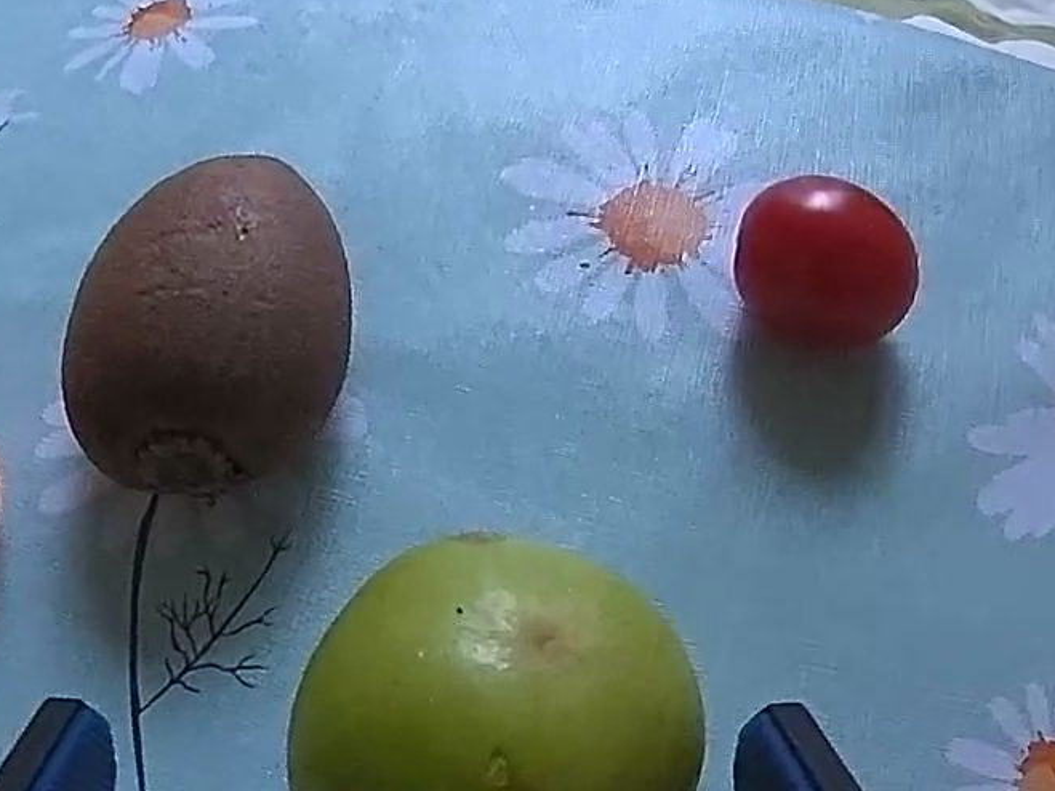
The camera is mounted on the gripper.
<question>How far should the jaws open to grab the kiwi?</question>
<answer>Just about 0.048 metres.</answer>
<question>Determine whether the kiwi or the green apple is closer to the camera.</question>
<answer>the green apple</answer>
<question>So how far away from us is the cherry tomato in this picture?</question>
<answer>0.152 metres, roughly.</answer>
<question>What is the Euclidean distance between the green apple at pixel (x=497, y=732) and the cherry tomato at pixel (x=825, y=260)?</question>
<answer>Just about 0.101 metres.</answer>
